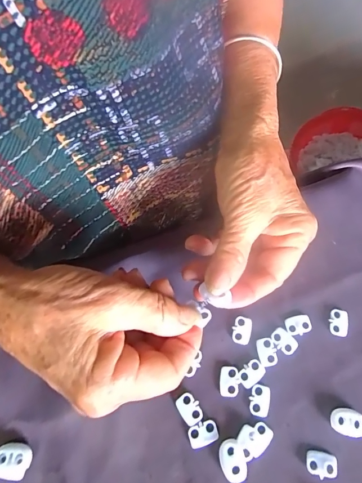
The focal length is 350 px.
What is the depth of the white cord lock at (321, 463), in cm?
21.9
